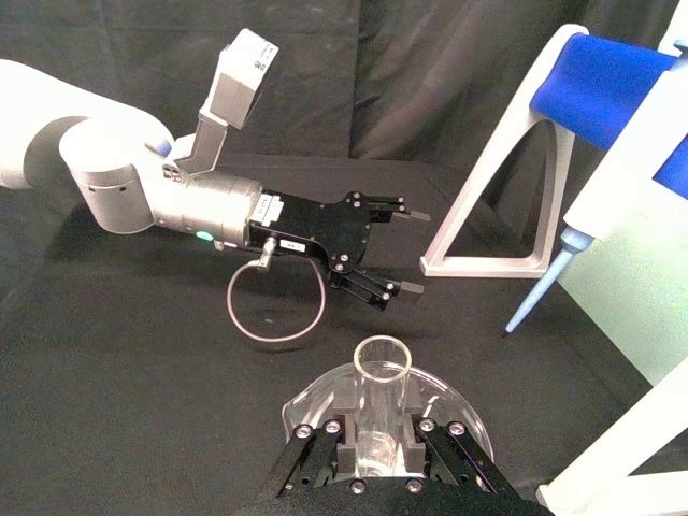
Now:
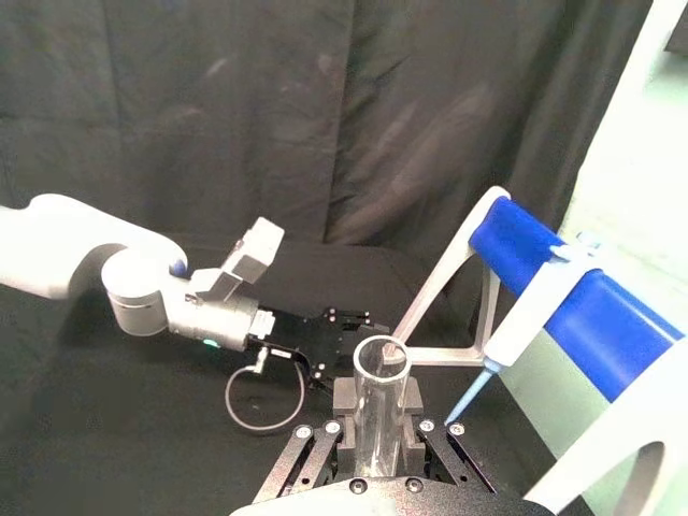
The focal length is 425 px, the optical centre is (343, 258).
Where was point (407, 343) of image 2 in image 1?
[448, 253]
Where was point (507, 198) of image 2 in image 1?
[585, 34]
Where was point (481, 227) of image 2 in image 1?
[548, 80]
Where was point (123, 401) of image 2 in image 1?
[114, 315]
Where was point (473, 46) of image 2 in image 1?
out of view
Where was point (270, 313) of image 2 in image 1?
[277, 197]
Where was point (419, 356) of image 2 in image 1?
[463, 266]
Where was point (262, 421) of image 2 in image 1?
[276, 334]
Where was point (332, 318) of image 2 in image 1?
[357, 204]
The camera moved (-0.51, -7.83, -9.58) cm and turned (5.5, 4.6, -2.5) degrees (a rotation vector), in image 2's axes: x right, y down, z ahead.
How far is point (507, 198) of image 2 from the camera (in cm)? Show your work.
Same point in image 1: (585, 34)
Lens distortion: small
Without the rotation = (585, 34) rotated by (-5.5, -4.6, 2.5) degrees = (541, 100)
Shift in y = 100 - 198 = -98 px
Pixels from centre = 100 - 258 = -158 px
Depth = (focal length · move down - pixels from centre · move ahead) / shift = (425 · (-7.83) - (-158) · (-9.58)) / (-98) = (-3327.75 - 1513.64) / (-98) = -4841.39 / (-98) = 49.4 cm
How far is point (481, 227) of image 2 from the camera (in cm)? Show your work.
Same point in image 1: (548, 80)
Lens distortion: small
Without the rotation = (548, 80) rotated by (-5.5, -4.6, 2.5) degrees = (508, 139)
Shift in y = 139 - 227 = -88 px
Pixels from centre = 139 - 258 = -119 px
Depth = (focal length · move down - pixels from centre · move ahead) / shift = (425 · (-7.83) - (-119) · (-9.58)) / (-88) = (-3327.75 - 1140.02) / (-88) = -4467.77 / (-88) = 50.8 cm
